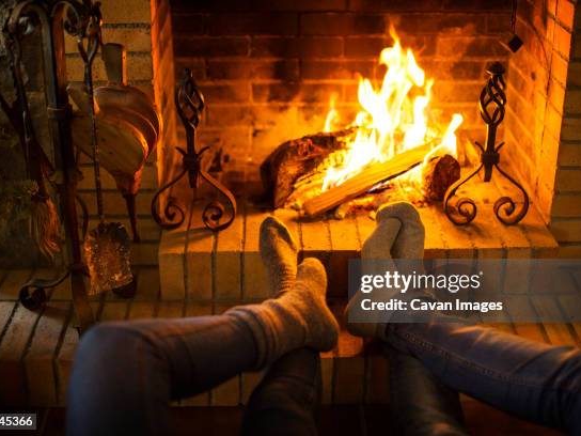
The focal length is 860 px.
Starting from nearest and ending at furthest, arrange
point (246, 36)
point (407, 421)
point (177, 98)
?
point (407, 421) → point (177, 98) → point (246, 36)

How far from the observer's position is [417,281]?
2.09 m

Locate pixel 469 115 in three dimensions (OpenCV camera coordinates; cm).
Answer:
(56, -32, 269)

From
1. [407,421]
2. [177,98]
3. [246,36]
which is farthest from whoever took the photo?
[246,36]

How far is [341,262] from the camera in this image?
2188 millimetres

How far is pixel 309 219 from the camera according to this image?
233cm

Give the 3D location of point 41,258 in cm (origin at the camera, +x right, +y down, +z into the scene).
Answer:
(-68, 11, 233)

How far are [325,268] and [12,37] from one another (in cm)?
94

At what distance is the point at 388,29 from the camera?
257 cm

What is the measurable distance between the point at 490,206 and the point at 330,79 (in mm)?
638

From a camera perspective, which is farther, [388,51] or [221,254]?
[388,51]

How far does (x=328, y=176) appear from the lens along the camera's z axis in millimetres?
2424

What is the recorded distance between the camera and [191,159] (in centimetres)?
215

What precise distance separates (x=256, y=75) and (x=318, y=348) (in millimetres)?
1039

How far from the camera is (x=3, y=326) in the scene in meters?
2.11

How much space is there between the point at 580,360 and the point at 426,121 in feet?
3.87

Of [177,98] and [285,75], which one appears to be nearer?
[177,98]

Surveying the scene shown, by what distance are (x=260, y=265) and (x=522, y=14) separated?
108 cm

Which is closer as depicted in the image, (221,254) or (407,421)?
(407,421)

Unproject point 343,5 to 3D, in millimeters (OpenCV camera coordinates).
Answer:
(156, -627, 2531)

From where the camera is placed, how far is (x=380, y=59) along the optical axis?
2598 millimetres

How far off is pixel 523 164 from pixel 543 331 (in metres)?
0.56

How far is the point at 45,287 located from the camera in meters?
2.13
